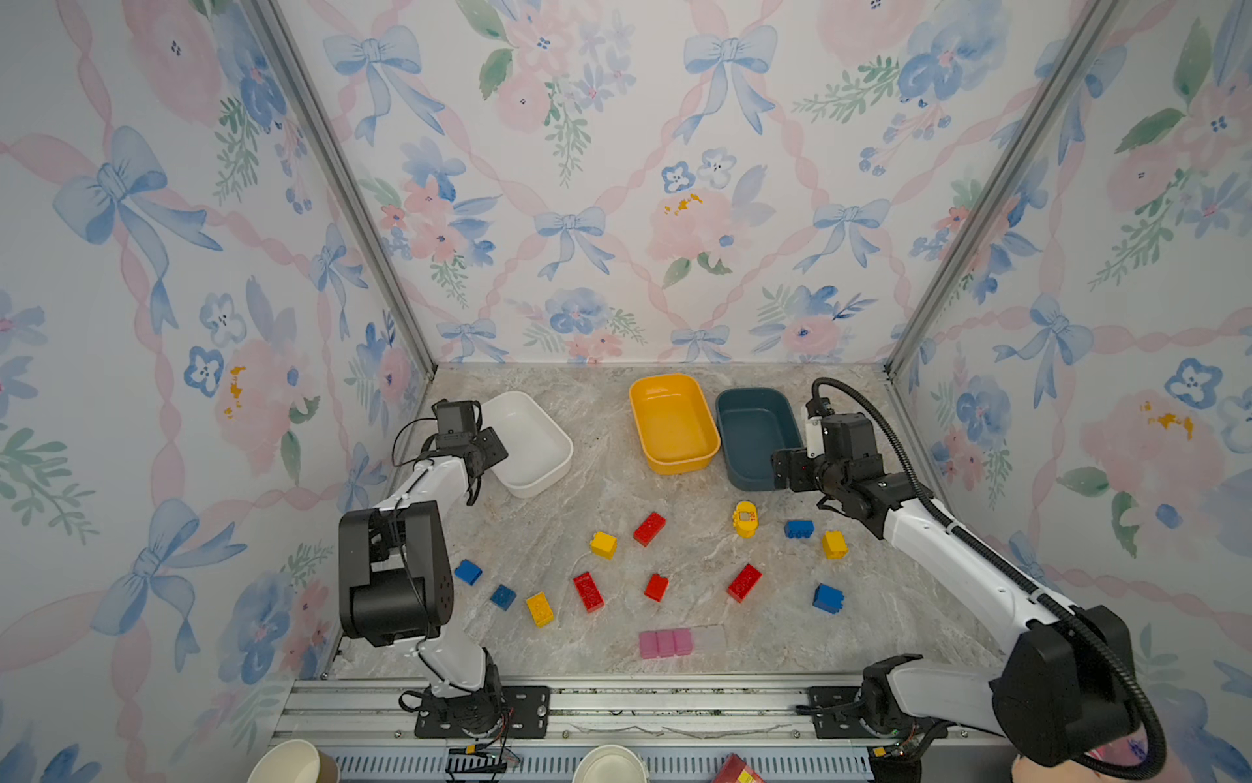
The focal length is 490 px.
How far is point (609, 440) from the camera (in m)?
1.091
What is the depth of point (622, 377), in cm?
121.7
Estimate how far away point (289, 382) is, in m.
0.757
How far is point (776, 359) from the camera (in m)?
1.263
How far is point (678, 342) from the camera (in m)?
1.218
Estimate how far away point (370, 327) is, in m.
1.014
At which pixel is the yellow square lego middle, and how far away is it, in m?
(602, 544), 0.909 m
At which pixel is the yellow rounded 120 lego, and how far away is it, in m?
(746, 512), 0.946 m
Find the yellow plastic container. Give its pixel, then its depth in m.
(677, 430), 1.092 m
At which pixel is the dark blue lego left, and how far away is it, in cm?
(503, 596), 85.8 cm
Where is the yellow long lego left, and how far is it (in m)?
(538, 602), 0.848 m
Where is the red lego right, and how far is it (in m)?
(748, 574), 0.880 m
